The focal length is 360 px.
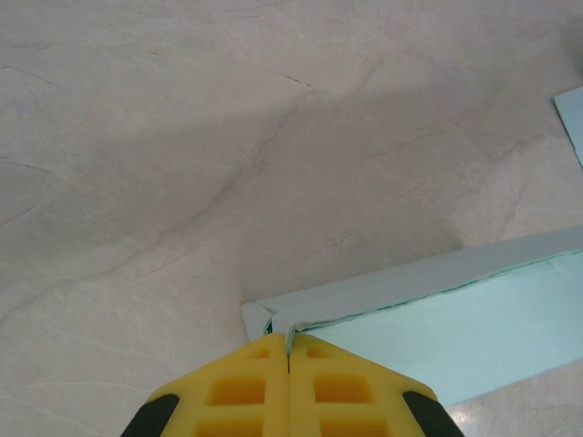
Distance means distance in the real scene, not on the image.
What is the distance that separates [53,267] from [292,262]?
13.6 centimetres

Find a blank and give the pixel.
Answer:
(572,124)

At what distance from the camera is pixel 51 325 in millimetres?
192

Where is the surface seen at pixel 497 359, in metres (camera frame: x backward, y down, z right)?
(-0.127, 0.050, 0.076)

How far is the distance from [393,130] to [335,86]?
5.1 cm

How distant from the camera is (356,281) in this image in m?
0.220

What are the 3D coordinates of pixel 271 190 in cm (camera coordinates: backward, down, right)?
(-22.7, -1.8, -0.9)

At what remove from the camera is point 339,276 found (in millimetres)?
226

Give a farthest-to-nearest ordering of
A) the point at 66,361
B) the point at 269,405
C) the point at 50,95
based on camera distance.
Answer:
the point at 50,95, the point at 66,361, the point at 269,405

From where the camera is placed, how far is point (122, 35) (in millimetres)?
227

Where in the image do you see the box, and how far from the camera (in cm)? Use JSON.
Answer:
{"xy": [437, 320], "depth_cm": 12.1}

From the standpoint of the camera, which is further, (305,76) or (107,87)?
(305,76)

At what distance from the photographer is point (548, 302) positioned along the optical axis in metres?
0.131

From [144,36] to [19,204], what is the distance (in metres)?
0.128

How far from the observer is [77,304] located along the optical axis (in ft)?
0.643

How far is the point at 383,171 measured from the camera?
0.243 m

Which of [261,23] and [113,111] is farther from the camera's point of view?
[261,23]

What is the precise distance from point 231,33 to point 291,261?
15.9 centimetres

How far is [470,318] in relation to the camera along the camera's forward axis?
0.124 metres
